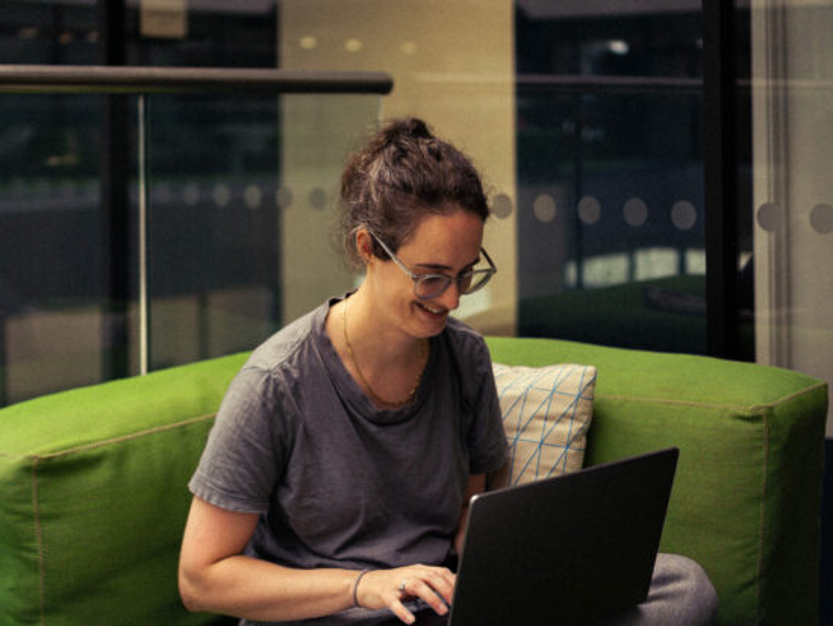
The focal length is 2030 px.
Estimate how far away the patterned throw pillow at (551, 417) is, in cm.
287.5
